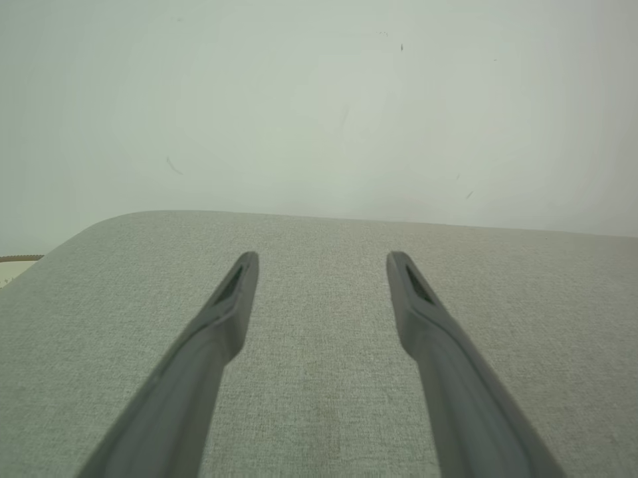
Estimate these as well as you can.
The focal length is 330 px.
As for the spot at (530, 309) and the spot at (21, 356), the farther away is the spot at (530, 309).
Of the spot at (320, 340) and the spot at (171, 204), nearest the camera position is the spot at (320, 340).
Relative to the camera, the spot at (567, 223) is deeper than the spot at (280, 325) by 0.381m.
